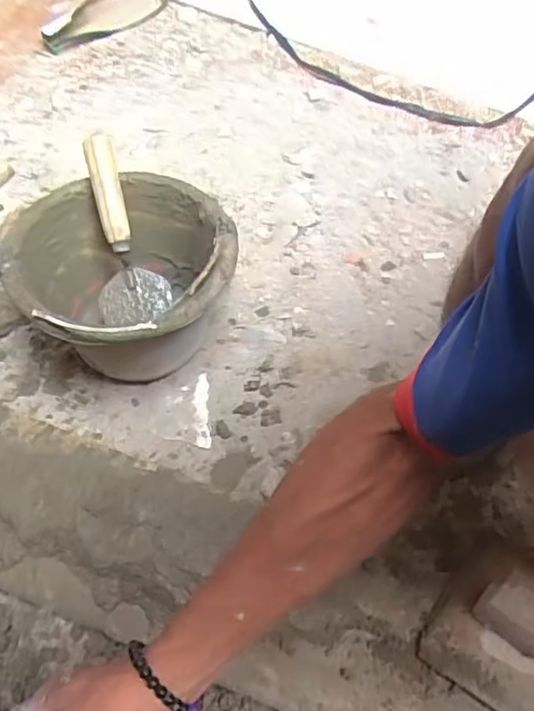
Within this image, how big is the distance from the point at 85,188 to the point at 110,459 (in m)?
0.317

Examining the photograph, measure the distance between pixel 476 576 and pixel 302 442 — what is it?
0.779 ft

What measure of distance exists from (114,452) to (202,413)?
11.4cm

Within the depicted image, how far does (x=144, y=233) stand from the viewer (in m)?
0.760

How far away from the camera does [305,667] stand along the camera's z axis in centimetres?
55.2

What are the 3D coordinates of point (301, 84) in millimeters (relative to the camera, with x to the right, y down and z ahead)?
(59, -463, 1059)

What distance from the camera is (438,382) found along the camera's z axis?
334 millimetres

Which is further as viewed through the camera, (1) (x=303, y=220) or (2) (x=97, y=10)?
(2) (x=97, y=10)

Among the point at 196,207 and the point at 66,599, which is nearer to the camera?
the point at 66,599

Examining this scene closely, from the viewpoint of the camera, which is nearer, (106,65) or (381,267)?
(381,267)

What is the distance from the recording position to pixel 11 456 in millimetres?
654

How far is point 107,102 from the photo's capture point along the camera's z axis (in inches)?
41.03

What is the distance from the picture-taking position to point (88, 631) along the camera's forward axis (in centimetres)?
58.1

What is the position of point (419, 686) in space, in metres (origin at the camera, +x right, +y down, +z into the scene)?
(0.144, 0.314, 0.541)

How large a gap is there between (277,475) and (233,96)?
2.241ft

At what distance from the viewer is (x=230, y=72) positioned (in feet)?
3.590

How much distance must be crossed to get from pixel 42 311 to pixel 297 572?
14.17 inches

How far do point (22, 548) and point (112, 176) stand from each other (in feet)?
1.346

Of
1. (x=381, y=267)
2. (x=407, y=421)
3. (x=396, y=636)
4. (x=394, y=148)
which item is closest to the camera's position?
(x=407, y=421)

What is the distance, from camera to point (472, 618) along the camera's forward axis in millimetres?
559

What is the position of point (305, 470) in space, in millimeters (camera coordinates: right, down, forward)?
(26, 78, 395)

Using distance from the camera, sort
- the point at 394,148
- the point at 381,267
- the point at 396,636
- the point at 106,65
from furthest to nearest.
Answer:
the point at 106,65
the point at 394,148
the point at 381,267
the point at 396,636

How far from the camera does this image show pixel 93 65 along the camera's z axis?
3.709 feet
